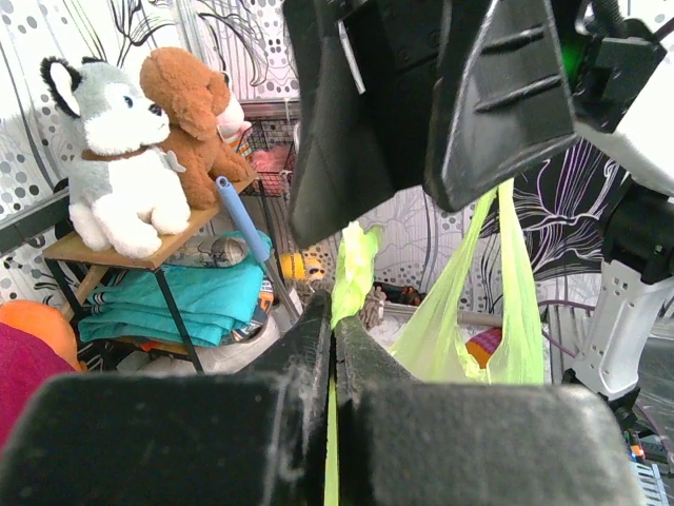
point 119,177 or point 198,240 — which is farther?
point 198,240

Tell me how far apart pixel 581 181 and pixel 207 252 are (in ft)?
2.206

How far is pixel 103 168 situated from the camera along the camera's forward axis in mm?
499

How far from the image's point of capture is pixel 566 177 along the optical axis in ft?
2.428

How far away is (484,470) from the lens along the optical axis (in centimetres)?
3.0

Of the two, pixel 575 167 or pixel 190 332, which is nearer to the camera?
pixel 190 332

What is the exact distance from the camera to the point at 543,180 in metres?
0.757

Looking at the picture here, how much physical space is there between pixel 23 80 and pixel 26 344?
371mm

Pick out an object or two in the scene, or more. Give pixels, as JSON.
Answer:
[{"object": "green strip", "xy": [353, 263]}]

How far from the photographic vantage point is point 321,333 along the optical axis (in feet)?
0.344

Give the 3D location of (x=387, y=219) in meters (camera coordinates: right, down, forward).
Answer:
(0.114, -0.091, 0.932)

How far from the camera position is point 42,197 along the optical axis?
0.615m

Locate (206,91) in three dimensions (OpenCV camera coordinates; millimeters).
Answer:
(-190, -247, 597)

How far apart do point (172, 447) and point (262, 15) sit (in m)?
0.890

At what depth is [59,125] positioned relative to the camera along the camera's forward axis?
2.053 feet

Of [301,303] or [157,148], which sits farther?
[301,303]

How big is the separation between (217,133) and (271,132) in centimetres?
24.9

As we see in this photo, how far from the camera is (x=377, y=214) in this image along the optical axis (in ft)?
3.067
